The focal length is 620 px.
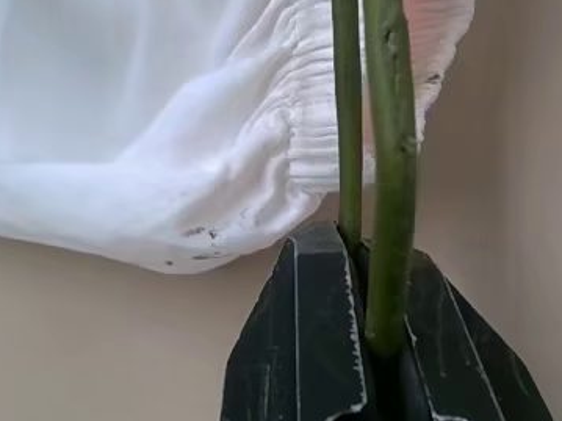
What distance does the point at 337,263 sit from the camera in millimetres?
74

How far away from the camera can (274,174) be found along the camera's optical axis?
12.3 cm

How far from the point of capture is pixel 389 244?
6.4 cm

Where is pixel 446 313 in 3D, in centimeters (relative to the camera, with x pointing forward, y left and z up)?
(6.8, -1.8, -1.1)

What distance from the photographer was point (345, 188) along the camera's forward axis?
3.39 inches

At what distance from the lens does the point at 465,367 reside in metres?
0.062

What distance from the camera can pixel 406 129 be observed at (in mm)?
60

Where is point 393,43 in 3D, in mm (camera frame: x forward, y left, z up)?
(59, -11, 16)

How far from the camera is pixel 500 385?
6.1cm

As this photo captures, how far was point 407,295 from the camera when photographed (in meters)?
0.067

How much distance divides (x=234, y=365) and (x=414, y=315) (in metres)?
0.020

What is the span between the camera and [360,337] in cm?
6.4

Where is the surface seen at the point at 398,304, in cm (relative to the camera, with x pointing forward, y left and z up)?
(6.5, -1.3, -1.0)
